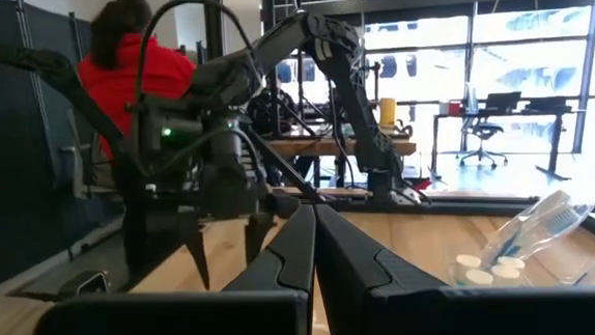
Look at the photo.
pixel (435, 15) distance from viewpoint: 375 centimetres
pixel (10, 156) camera distance: 202 centimetres
viewer distance to pixel (10, 139): 203 centimetres
depth margin pixel (207, 42) over pixel (250, 50): 29 centimetres
pixel (528, 31) vs pixel (188, 271) nearer: pixel (188, 271)
